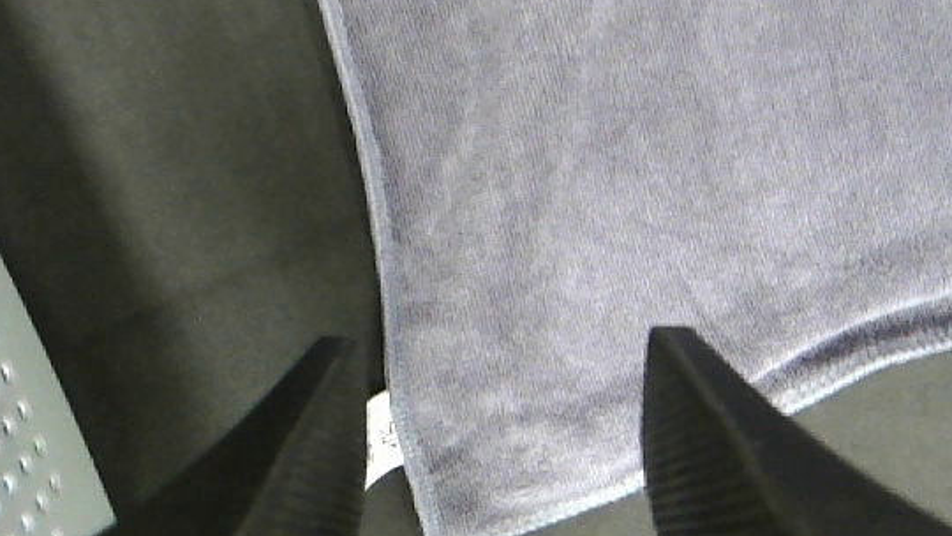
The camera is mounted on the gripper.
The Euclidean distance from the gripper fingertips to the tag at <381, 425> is 15.7 centimetres.
